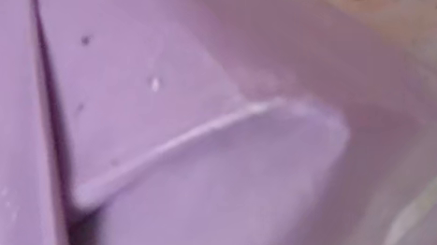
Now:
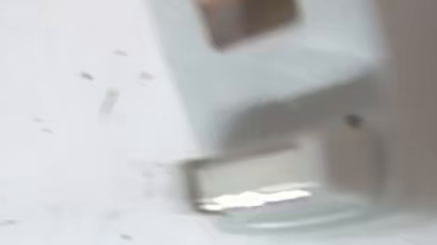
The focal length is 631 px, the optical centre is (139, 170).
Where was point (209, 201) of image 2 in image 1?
out of view
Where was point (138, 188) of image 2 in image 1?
out of view
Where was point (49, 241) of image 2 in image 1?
out of view
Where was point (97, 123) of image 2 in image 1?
out of view
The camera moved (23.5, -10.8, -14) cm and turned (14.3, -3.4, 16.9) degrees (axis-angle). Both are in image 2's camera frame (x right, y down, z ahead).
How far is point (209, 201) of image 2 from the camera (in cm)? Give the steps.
Match in image 1: out of view, so can't triangulate
Depth ≈ 12.9 cm
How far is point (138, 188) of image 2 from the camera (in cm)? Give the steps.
Match in image 1: out of view, so can't triangulate
Depth ≈ 20.1 cm
